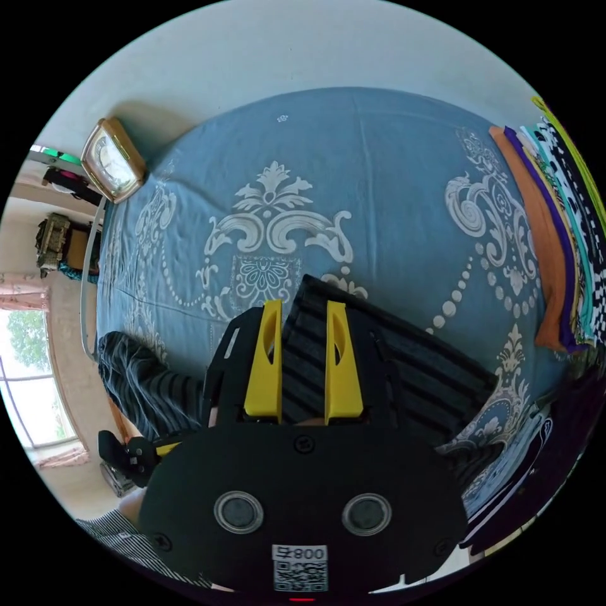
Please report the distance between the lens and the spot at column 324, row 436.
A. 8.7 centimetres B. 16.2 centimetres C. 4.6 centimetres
C
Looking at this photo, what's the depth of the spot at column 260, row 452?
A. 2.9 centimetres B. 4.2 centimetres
B
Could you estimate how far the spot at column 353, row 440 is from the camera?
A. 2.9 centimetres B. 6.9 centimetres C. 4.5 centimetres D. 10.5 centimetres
C
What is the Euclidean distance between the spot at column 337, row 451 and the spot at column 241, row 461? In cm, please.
2.9 centimetres
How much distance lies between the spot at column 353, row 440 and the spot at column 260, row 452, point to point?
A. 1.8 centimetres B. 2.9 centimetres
B
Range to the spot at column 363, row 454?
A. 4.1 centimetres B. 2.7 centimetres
A
